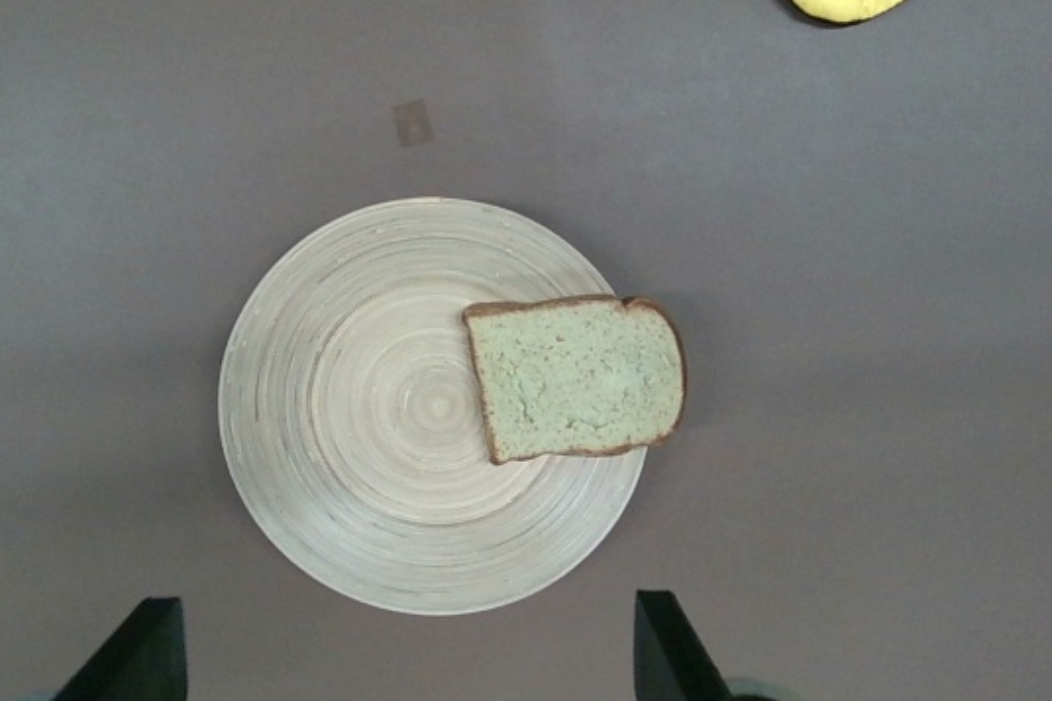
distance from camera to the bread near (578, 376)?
51.9 centimetres
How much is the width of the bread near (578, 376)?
13.9 centimetres
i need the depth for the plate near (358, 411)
56.5 centimetres
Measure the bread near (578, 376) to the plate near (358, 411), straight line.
16.5 centimetres
